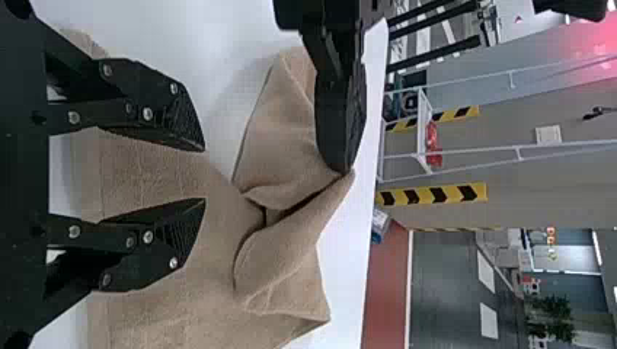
* **nearer item, the spot at pixel x=571, y=284 vs the spot at pixel x=473, y=99:** The spot at pixel x=473, y=99
* **the spot at pixel x=504, y=125 observed depth:** 2.12 m
* **closer one (the spot at pixel x=454, y=242, the spot at pixel x=547, y=90):** The spot at pixel x=547, y=90
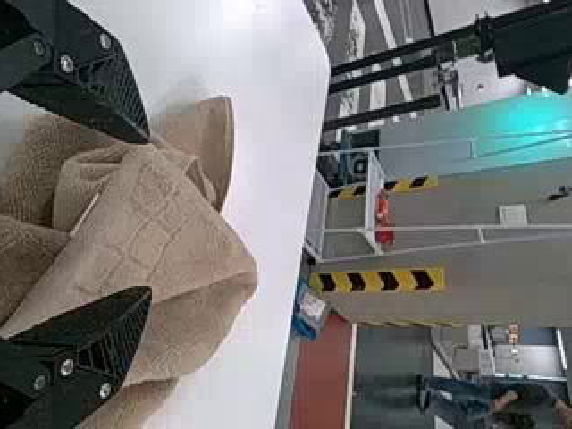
* **nearer item, the spot at pixel x=565, y=378 vs the spot at pixel x=417, y=120:** The spot at pixel x=417, y=120
* **the spot at pixel x=458, y=363 observed depth:** 7.63 m
* **closer one (the spot at pixel x=320, y=185, the spot at pixel x=306, y=301):** The spot at pixel x=306, y=301
